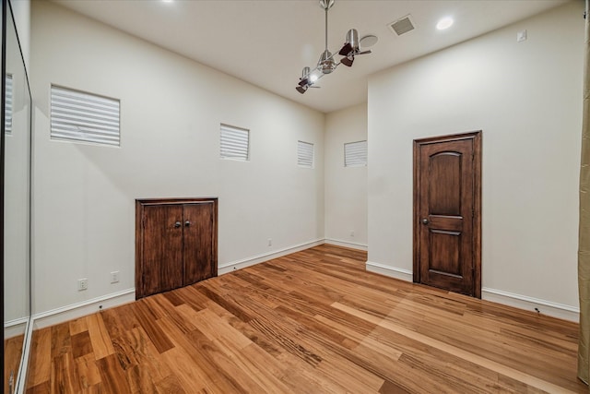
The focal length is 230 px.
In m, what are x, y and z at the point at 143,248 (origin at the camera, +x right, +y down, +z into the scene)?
(-1.92, 0.65, 2.96)

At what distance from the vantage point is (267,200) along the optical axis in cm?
452

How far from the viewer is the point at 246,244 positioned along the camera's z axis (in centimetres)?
416

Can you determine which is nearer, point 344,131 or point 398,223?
point 398,223

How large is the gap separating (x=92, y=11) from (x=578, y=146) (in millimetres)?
5261

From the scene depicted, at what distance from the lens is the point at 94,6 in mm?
2439

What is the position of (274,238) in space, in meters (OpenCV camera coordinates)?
(-0.41, 0.83, 4.67)

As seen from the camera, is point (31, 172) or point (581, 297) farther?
point (31, 172)

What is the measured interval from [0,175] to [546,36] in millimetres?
4654

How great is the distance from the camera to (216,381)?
1680 mm

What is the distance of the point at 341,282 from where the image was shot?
345cm

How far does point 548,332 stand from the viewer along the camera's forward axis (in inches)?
88.0

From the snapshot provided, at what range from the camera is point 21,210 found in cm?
177

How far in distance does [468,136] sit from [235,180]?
344 cm

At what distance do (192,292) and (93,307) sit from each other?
1011mm

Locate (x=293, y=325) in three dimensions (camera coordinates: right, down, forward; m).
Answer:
(-0.01, 1.30, 2.38)

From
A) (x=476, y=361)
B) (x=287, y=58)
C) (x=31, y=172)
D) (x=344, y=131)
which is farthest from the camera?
(x=344, y=131)

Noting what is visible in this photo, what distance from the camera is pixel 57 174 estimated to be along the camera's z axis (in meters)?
2.40

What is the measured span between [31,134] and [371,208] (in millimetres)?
4244

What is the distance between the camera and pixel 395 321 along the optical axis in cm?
244

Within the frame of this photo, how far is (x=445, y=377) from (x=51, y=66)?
449cm

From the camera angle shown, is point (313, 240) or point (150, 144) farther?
point (313, 240)

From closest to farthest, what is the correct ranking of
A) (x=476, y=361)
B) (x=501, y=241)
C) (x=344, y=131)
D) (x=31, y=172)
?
(x=476, y=361) → (x=31, y=172) → (x=501, y=241) → (x=344, y=131)
